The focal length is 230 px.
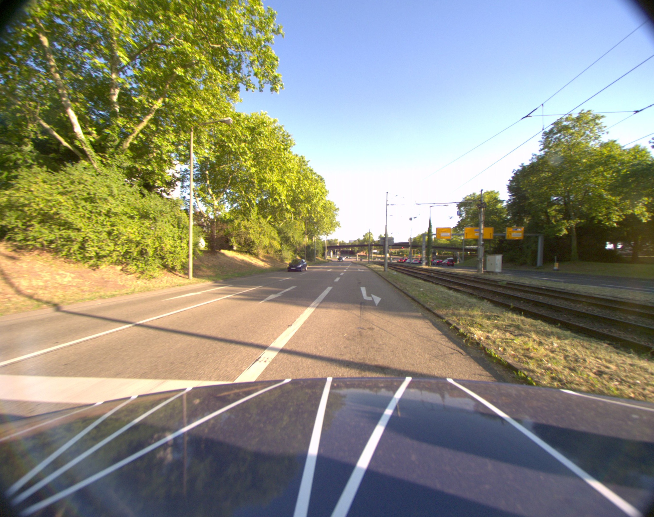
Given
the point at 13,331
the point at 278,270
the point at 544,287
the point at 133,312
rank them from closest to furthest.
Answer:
1. the point at 13,331
2. the point at 133,312
3. the point at 544,287
4. the point at 278,270

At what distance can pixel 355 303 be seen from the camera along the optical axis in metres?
8.57

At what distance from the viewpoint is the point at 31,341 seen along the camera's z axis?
4.93m

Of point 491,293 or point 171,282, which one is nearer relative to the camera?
point 491,293

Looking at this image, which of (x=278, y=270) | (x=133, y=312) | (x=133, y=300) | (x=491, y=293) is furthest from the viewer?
(x=278, y=270)

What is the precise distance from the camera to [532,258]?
40044 mm

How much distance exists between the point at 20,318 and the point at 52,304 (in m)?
1.60

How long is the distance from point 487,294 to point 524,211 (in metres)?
44.5

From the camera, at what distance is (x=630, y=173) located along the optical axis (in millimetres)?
21348

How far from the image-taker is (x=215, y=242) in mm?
23896

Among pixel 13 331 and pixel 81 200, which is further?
pixel 81 200

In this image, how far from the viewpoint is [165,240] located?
13.8m

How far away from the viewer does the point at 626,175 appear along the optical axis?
848 inches

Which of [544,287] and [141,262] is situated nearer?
[544,287]

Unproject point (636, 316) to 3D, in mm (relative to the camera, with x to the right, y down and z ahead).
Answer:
(9306, 1742, 6862)

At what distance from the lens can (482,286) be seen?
14.7m

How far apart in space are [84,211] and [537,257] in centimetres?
5593

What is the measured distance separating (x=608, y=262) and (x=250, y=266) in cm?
5340

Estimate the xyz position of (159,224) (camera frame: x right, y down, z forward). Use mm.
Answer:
(-9991, -2003, 14068)

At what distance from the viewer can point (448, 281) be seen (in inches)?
650

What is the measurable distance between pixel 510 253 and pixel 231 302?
55.2 meters

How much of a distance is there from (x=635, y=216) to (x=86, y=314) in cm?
5157

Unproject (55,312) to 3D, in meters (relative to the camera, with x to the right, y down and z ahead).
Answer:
(-8.24, 1.64, 7.18)
